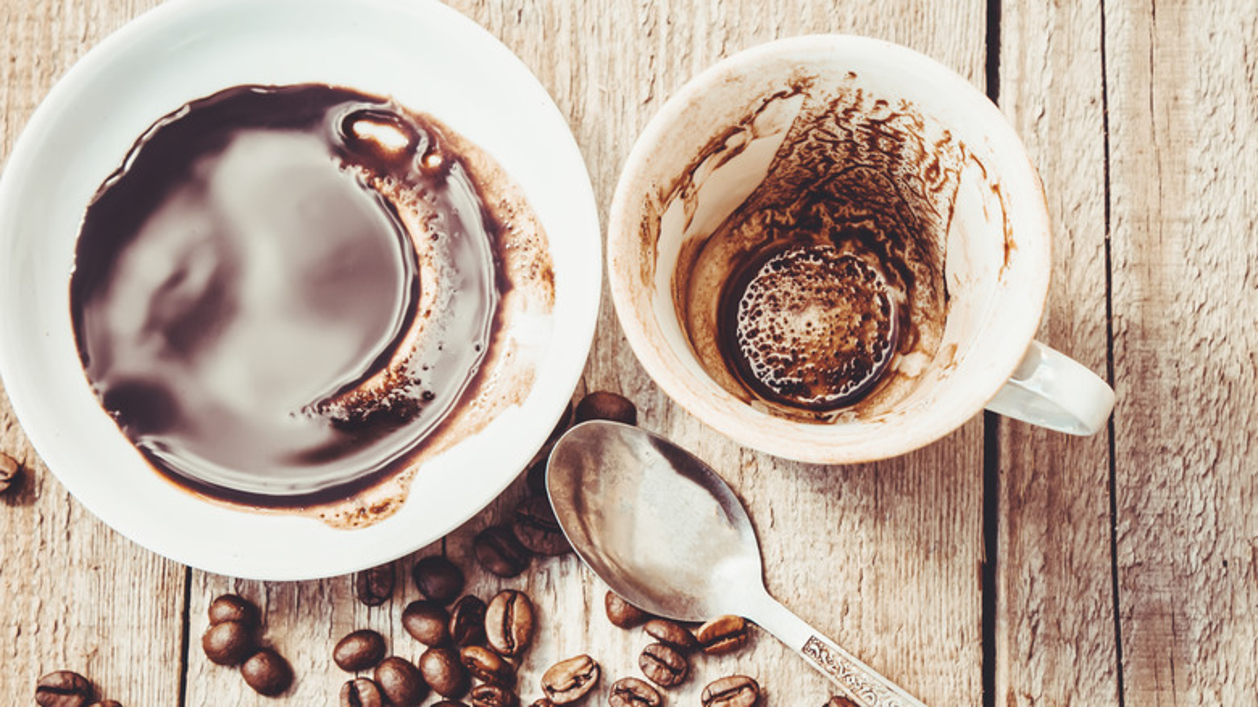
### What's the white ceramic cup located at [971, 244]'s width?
To grasp the white ceramic cup located at [971, 244], the gripper must open about 0.075 m.

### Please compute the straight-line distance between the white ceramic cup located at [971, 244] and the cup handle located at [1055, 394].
The actual distance between the white ceramic cup located at [971, 244] and the cup handle located at [1055, 394] is close to 0.036 m.

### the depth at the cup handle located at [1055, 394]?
The cup handle located at [1055, 394] sits 0.242 m from the camera.

